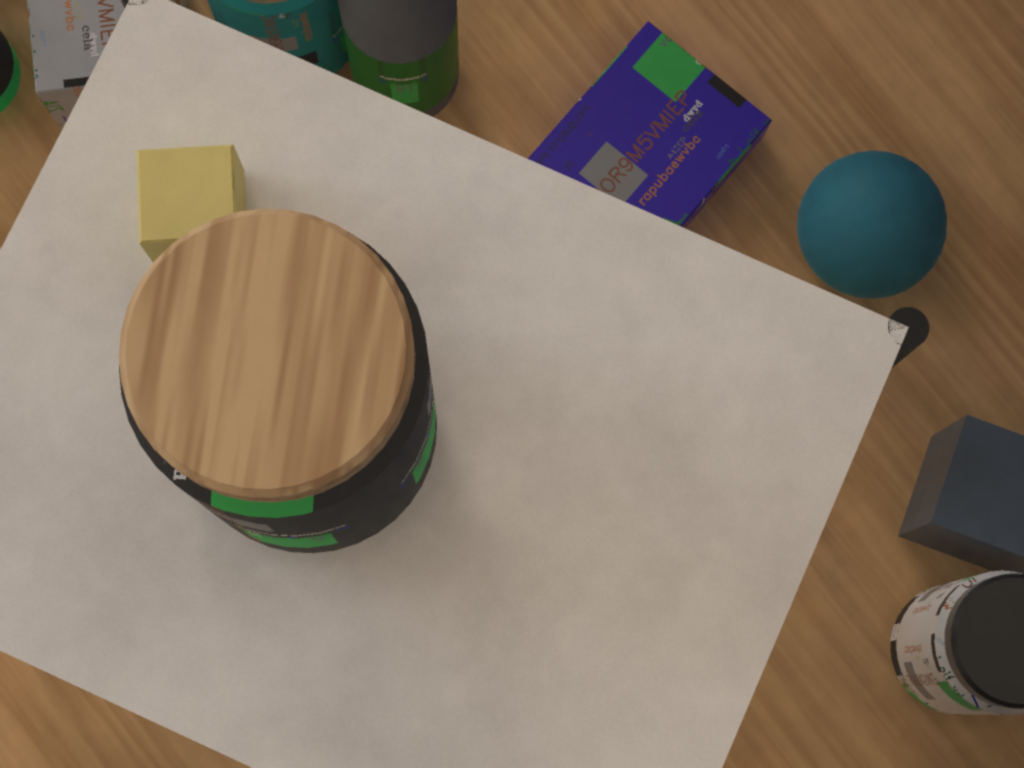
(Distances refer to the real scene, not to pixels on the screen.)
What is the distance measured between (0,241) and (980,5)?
51.0 cm

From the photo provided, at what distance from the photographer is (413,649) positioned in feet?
2.01

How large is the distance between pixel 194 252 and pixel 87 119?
0.17 meters

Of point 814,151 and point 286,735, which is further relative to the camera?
point 814,151

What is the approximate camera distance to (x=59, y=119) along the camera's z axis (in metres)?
0.89

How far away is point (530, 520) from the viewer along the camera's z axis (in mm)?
621

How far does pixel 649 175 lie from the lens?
91.8 centimetres

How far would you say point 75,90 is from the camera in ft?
2.81

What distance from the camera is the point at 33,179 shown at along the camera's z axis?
94.1 cm

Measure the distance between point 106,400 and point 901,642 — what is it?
1.385 feet

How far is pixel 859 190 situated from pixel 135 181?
1.233ft

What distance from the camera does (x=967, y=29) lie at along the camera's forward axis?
0.96 meters

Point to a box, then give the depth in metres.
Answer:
(655, 130), 0.922 metres

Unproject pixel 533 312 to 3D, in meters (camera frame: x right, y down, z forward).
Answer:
(0.007, -0.024, 0.633)

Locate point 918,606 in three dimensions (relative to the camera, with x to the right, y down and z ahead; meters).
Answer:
(0.188, 0.103, 0.871)

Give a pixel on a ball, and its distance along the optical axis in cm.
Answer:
(872, 224), 87.3 cm

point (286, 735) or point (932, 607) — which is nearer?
point (286, 735)

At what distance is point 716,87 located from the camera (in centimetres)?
92.6

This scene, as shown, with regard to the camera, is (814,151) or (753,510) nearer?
(753,510)
